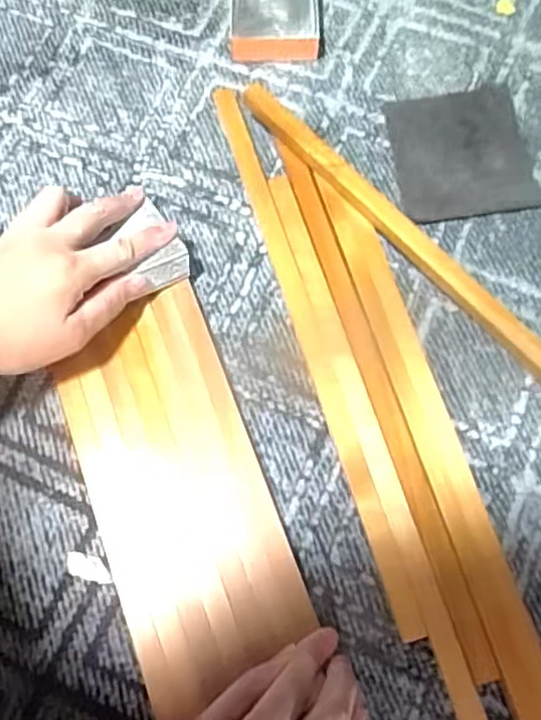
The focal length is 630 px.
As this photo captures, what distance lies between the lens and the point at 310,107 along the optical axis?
502 mm

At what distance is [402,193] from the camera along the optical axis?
1.539 ft

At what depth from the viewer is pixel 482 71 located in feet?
1.679

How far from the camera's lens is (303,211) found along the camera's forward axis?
1.520 feet

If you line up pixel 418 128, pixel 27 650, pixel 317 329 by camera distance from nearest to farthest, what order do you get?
1. pixel 27 650
2. pixel 317 329
3. pixel 418 128

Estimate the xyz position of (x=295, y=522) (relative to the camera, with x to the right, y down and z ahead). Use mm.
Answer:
(16, 104, 400)

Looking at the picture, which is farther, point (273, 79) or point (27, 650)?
point (273, 79)

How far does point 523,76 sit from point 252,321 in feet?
0.989

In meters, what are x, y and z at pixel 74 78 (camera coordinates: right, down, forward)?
(-0.160, -0.230, 0.518)

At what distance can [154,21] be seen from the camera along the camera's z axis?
1.752ft

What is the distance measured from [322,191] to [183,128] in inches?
5.10

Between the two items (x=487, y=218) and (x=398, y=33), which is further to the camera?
(x=398, y=33)

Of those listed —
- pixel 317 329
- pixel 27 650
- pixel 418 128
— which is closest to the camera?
pixel 27 650

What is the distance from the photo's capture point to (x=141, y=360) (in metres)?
0.430

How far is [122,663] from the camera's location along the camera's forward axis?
37.2cm

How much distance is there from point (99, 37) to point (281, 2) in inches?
6.12

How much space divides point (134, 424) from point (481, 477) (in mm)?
232

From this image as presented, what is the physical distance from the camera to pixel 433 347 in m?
0.434

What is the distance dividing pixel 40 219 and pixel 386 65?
0.307 m

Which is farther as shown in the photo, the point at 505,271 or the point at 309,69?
the point at 309,69

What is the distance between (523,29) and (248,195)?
0.278 m

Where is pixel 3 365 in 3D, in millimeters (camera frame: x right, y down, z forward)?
(-158, 3, 370)

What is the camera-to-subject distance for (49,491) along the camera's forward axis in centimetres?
40.4
